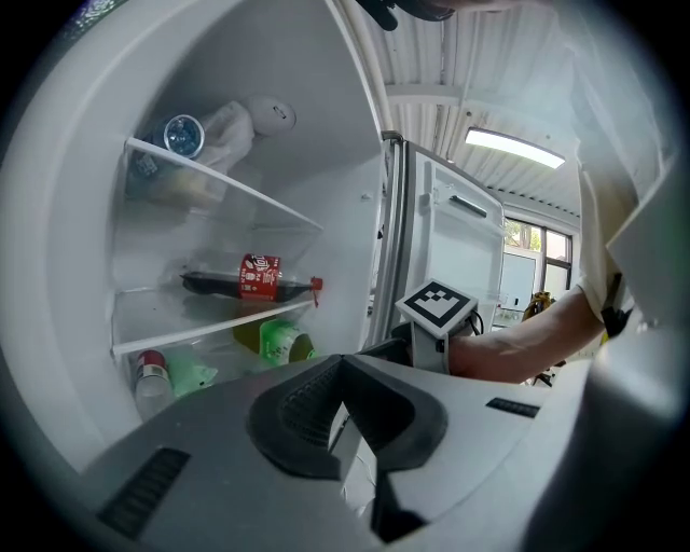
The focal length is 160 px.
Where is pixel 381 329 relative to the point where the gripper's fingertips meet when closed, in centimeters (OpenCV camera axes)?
(8.2, 7.5, 27.1)

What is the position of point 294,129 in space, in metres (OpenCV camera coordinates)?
(-0.113, -0.339, 0.290)

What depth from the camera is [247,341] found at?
1.329 ft

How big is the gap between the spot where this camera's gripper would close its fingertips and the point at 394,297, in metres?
0.283

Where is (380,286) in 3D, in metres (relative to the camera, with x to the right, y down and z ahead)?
(0.086, 0.022, 0.381)

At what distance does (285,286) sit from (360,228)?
22.5 cm

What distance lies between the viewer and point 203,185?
214 millimetres

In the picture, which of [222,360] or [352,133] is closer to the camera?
[352,133]

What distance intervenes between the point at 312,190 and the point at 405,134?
2.217 meters

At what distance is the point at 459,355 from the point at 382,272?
0.275 m

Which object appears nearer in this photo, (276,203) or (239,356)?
(276,203)

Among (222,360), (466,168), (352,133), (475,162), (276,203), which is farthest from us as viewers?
(466,168)

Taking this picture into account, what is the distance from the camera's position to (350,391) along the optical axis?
9.1cm

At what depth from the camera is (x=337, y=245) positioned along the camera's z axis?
0.410m

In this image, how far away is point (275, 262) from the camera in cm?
32.8

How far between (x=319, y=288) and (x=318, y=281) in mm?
18

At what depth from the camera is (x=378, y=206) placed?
374 millimetres

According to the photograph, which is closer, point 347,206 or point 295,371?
point 295,371

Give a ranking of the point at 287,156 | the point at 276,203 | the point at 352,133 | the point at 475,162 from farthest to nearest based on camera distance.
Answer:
1. the point at 475,162
2. the point at 287,156
3. the point at 352,133
4. the point at 276,203

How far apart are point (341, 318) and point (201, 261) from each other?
1.163 feet

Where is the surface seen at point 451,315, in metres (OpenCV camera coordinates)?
(0.098, 0.035, 0.132)

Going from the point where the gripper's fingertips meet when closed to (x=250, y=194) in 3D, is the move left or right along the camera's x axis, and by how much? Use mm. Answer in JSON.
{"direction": "left", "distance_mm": 146}

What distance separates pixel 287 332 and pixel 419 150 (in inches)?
22.63

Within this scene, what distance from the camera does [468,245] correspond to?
0.408 meters

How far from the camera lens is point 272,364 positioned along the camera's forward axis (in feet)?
1.198

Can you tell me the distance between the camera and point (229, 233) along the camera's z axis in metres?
0.435

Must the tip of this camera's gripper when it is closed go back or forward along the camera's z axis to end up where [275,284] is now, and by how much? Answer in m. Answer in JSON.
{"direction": "forward", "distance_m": 0.205}
